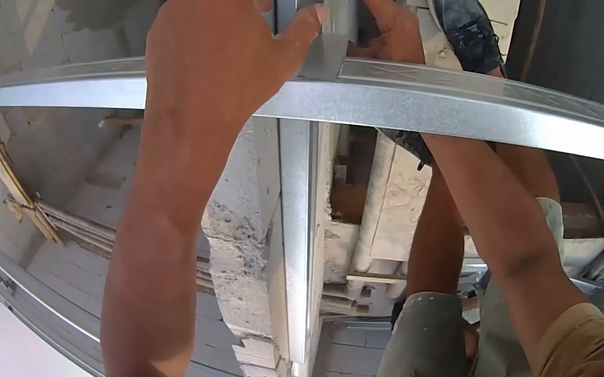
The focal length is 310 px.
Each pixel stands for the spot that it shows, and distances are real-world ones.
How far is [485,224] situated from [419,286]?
26.0 centimetres

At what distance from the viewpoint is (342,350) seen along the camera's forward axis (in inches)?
69.45

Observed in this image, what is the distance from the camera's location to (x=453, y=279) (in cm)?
47.9

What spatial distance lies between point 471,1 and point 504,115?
1.321 feet

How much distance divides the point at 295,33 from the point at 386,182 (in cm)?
72.8

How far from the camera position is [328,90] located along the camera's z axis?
0.215 m

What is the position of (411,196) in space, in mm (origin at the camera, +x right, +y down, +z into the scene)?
(320, 27, 866)

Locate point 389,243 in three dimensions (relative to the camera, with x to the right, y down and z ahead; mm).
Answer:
(313, 202, 1079)

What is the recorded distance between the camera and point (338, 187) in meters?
1.327

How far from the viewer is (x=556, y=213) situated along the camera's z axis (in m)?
0.316

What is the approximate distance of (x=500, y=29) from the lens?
483mm

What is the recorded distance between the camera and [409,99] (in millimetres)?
206

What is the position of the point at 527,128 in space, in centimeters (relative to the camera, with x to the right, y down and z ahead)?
(17.9, -4.2, 19.3)

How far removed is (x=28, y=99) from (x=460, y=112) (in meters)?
0.463

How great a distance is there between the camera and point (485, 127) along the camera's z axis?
203mm

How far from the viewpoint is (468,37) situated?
0.460 metres
